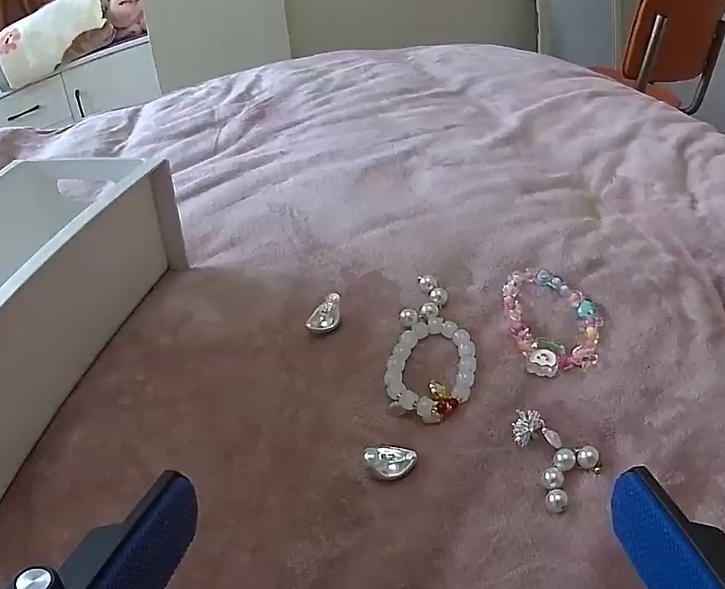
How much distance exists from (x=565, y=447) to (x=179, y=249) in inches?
12.66

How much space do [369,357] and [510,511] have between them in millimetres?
127

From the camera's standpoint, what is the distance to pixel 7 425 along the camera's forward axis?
242mm

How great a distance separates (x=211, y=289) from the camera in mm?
378

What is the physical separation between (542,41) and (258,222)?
151.0 cm

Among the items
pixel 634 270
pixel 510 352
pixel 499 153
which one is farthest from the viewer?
pixel 499 153

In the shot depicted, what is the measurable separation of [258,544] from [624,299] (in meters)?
0.272

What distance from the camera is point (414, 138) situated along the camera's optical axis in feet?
1.756

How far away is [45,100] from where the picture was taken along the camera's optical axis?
145.3 cm

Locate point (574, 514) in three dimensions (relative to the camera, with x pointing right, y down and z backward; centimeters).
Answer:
(10.2, 10.6, -21.9)

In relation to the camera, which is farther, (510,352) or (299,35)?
(299,35)

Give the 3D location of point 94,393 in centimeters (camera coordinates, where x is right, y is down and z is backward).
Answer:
(-17.7, 6.1, -30.2)

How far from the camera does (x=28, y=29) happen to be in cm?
128.5

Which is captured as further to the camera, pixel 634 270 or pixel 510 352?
pixel 634 270

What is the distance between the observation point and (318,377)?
30.4 cm

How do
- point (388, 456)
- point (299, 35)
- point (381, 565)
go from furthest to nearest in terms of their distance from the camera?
1. point (299, 35)
2. point (388, 456)
3. point (381, 565)

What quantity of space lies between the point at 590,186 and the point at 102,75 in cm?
163.7

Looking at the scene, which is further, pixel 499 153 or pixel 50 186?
pixel 499 153

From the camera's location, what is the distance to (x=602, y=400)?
0.862 ft

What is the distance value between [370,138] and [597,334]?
13.80 inches

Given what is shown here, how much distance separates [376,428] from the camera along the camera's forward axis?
10.83 inches

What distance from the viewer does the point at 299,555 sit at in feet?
0.729

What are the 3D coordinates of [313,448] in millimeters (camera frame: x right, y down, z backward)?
(-27, 82, -268)
